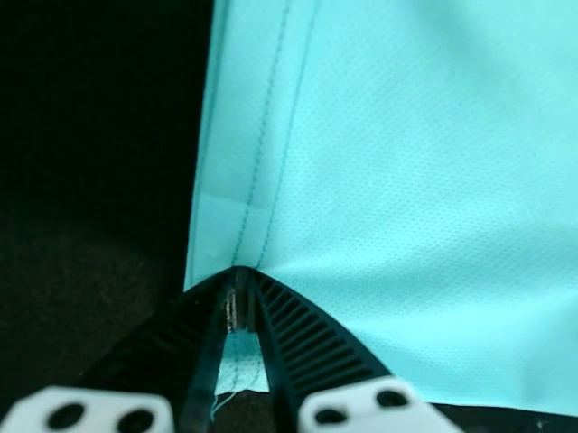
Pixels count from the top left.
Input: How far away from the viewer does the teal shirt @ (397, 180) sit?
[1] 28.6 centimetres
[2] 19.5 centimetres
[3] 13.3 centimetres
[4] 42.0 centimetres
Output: 3
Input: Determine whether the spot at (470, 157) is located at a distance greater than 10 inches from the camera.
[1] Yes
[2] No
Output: 2
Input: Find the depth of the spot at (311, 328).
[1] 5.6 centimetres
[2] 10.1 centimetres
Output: 2
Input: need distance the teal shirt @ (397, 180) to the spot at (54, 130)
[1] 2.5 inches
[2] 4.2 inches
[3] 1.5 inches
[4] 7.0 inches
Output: 2
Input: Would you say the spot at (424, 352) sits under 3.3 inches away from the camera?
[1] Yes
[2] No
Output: 2
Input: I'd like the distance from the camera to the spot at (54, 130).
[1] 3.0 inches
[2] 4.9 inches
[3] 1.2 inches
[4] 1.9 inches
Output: 2
